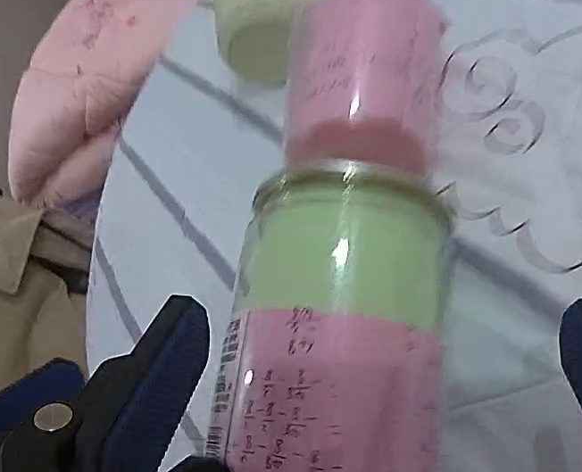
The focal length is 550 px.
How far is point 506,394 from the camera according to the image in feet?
0.50

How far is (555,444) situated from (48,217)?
835 millimetres

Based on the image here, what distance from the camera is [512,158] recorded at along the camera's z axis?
18.8 centimetres

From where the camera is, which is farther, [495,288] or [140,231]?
[140,231]

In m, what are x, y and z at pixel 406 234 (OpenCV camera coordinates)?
(0.032, 0.000, 0.149)

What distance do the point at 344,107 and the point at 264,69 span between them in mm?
116

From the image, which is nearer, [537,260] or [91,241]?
[537,260]

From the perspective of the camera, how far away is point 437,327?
0.14m

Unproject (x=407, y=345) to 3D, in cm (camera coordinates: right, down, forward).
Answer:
(2.8, 2.8, 13.5)

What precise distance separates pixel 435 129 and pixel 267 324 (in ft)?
0.34

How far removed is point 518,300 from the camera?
0.16 meters

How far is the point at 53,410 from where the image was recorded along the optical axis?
0.08 metres

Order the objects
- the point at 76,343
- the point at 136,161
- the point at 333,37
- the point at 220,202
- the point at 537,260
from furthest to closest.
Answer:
1. the point at 76,343
2. the point at 136,161
3. the point at 220,202
4. the point at 333,37
5. the point at 537,260

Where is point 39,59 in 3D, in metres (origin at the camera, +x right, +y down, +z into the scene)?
(-0.586, -0.375, 1.116)

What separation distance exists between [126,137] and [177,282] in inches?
6.43

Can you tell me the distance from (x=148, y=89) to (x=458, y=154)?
28.1 cm

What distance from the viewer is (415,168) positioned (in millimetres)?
192

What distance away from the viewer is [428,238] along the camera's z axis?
152mm

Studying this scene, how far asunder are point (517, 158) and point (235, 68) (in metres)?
0.16

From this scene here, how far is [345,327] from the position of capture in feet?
0.44

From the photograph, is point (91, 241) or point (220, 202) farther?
point (91, 241)

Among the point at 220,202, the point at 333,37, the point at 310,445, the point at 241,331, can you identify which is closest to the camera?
the point at 310,445

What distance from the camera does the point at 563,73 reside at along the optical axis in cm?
18.8
